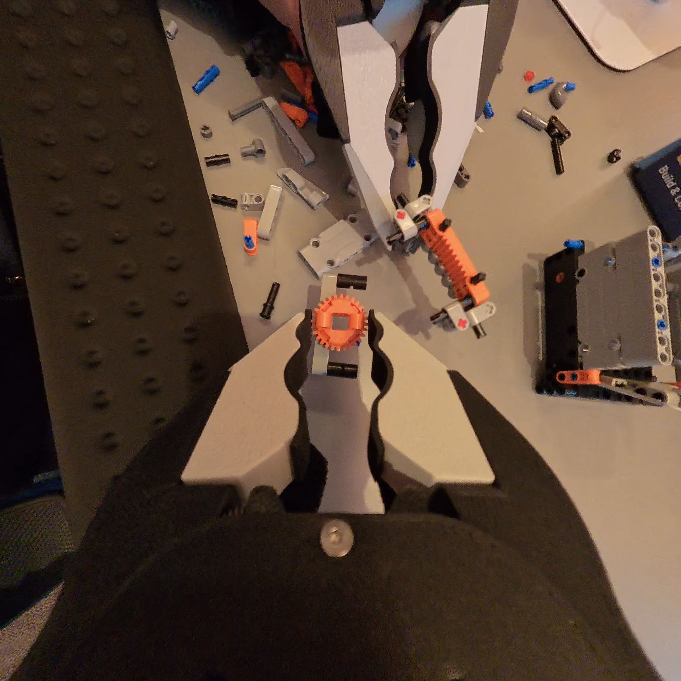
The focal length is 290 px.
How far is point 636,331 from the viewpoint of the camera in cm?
14.5

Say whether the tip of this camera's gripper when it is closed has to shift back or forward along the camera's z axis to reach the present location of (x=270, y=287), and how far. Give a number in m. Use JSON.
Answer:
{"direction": "forward", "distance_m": 0.035}

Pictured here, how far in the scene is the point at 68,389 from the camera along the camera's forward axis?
14.4 centimetres

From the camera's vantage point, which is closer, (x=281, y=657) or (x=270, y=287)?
(x=281, y=657)

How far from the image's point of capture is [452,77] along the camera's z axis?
13.3 cm

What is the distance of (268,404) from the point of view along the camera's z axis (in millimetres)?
80

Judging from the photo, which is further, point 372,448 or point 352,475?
point 352,475

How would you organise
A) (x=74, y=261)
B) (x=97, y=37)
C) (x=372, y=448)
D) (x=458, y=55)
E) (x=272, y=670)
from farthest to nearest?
(x=97, y=37)
(x=74, y=261)
(x=458, y=55)
(x=372, y=448)
(x=272, y=670)

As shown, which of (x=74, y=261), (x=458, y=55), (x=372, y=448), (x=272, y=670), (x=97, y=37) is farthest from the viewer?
(x=97, y=37)

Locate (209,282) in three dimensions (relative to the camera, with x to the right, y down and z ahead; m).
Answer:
(-0.076, -0.034, 0.166)

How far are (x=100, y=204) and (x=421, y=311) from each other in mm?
203

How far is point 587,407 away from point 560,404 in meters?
0.021

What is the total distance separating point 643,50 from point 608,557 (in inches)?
17.24

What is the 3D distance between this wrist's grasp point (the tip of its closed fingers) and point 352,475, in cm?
10.1

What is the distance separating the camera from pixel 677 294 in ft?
0.598

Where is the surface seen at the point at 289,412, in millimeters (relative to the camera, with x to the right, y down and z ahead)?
(-14, 20, 78)

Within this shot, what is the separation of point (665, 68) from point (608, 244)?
0.927 feet

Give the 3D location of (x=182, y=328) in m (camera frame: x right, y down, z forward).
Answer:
(-0.087, -0.007, 0.157)

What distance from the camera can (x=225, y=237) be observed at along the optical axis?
0.188m

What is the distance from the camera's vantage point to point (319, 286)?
0.630ft

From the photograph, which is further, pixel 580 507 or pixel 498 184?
pixel 498 184

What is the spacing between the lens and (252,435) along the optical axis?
7.2 centimetres

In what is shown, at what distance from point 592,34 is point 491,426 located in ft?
1.326

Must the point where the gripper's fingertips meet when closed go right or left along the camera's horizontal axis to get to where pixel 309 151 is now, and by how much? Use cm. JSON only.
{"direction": "left", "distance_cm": 2.2}

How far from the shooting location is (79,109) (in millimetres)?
167

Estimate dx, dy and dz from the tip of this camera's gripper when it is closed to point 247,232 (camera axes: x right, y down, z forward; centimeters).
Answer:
(-6.0, -5.4, 3.1)

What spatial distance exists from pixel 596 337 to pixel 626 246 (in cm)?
5.1
